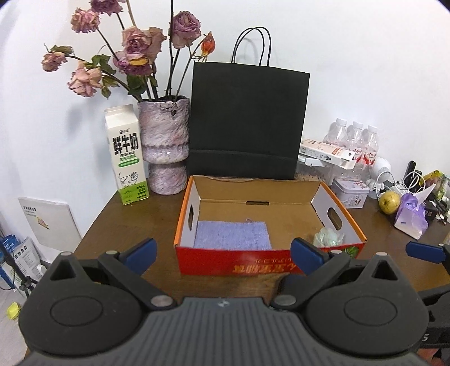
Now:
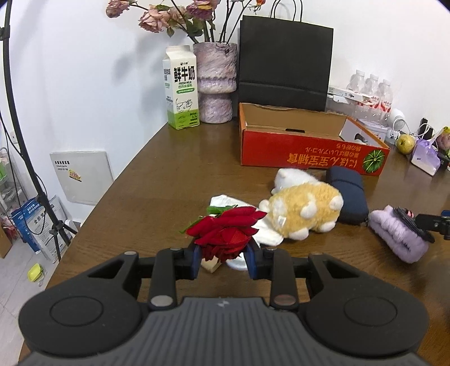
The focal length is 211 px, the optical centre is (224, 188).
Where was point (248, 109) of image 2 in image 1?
[201, 182]
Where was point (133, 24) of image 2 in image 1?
hidden
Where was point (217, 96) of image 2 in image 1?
[167, 165]
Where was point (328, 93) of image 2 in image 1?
[300, 154]
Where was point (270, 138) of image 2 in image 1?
[208, 254]
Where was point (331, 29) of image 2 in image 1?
[307, 75]
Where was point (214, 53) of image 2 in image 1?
[159, 116]
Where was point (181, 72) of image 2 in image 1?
[122, 142]
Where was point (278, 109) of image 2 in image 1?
[237, 181]
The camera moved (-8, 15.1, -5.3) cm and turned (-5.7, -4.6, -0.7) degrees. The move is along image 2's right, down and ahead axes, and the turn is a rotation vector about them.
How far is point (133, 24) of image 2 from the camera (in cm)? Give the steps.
Same point in image 1: hidden, so can't triangulate
Estimated depth ≈ 50.8 cm
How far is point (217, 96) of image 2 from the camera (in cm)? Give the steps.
Same point in image 1: (167, 165)
Lens distortion: too large to triangulate
Estimated depth ≈ 54.8 cm
